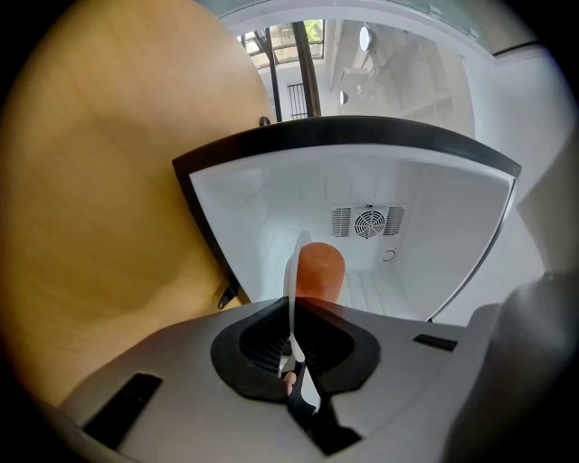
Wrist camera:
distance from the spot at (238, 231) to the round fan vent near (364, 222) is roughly 311 mm
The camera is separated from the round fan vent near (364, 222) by 341 mm.
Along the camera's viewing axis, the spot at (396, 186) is 276 mm out.
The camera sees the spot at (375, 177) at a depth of 276 mm.
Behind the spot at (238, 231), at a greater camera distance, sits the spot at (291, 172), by 99 mm.
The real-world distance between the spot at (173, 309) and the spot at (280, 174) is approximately 318 mm.
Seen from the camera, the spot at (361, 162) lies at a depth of 265 mm.
